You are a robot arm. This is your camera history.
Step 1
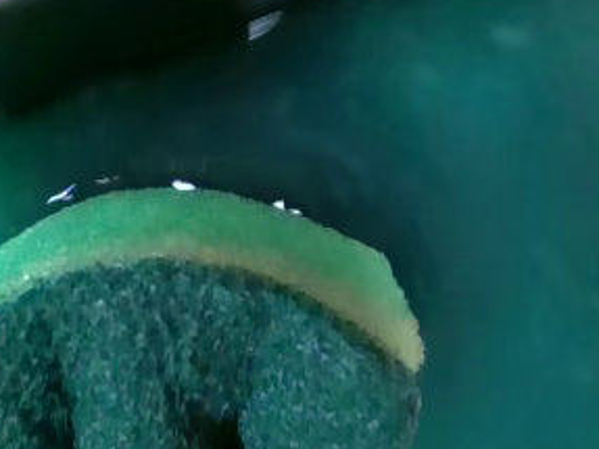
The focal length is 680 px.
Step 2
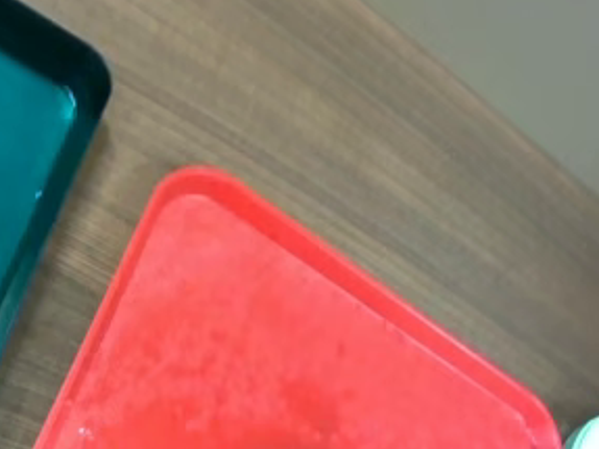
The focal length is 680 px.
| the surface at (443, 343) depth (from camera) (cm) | 53.9 |
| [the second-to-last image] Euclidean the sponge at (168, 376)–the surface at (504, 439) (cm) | 6.0 |
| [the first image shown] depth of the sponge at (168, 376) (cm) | 6.7 |
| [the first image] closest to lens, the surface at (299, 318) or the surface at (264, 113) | surface at (299, 318) |
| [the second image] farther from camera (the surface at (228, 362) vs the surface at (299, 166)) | surface at (299, 166) |
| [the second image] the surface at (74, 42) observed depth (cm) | 38.0 |
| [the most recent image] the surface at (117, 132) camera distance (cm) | 42.8 |
